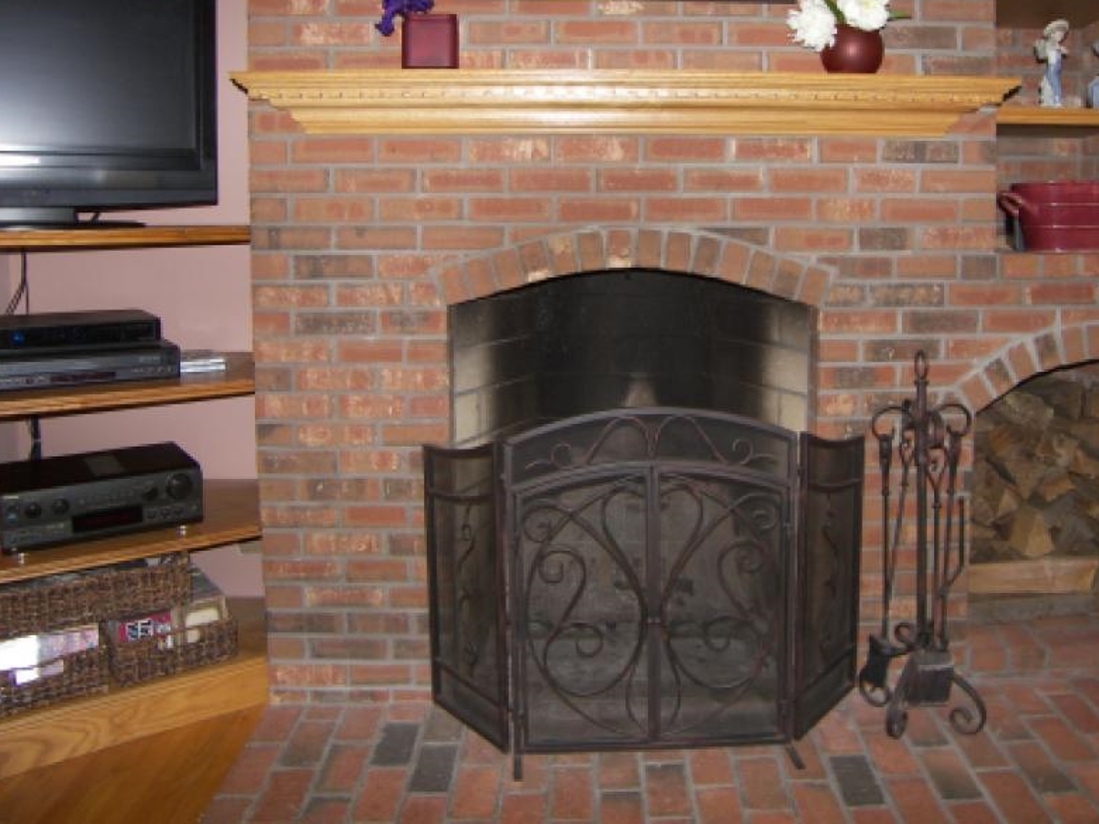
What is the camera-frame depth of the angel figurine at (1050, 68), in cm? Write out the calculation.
Edges: (1055, 20), (1048, 107)
Actual size across the view ≈ 22.7 cm
Apparent size = √((1055 - 1048)² + (107 - 20)²) = 87 px
Focal length ≈ 1000 px
Distance = focal length · actual size / apparent size = 1000 · 22.7 / 87 = 260.9 cm
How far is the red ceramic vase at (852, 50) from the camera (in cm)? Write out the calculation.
Edges: (819, 53), (884, 53)
Actual size across the view ≈ 15.3 cm
Apparent size = 884 - 819 = 65 px
Distance = focal length · actual size / apparent size = 1000 · 15.3 / 65 = 235.4 cm
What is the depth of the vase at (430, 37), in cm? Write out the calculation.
Edges: (401, 40), (459, 40)
Actual size across the view ≈ 13.6 cm
Apparent size = 459 - 401 = 58 px
Distance = focal length · actual size / apparent size = 1000 · 13.6 / 58 = 234.5 cm
